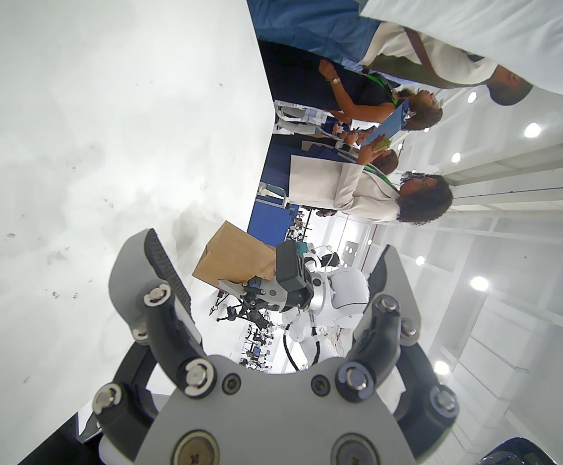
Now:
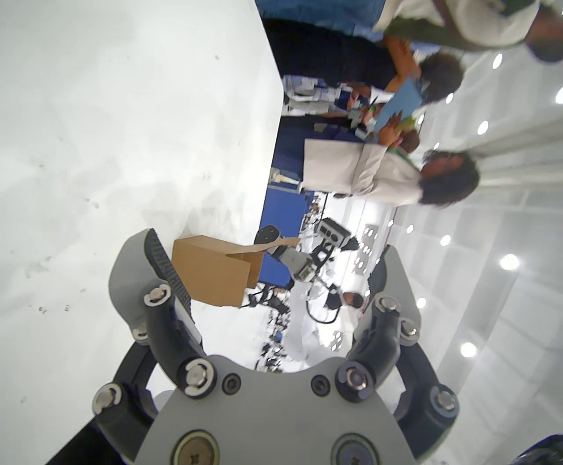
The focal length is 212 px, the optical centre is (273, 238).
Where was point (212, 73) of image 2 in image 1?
[214, 93]
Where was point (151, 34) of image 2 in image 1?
[166, 58]
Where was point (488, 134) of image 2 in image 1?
[460, 164]
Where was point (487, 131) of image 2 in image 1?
[460, 160]
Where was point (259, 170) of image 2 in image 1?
[248, 182]
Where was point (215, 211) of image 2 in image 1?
[206, 218]
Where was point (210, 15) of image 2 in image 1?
[216, 44]
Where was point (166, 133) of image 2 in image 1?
[169, 143]
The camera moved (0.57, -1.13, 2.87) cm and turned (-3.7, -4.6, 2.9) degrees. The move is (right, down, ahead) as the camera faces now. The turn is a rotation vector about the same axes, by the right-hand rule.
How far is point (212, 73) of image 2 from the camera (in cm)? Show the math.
Match in image 1: (214, 93)
Lens distortion: too large to triangulate
Depth by eye ≈ 28.6 cm
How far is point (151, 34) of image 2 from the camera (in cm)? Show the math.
Match in image 1: (166, 58)
Lens distortion: too large to triangulate
Depth by eye ≈ 18.0 cm
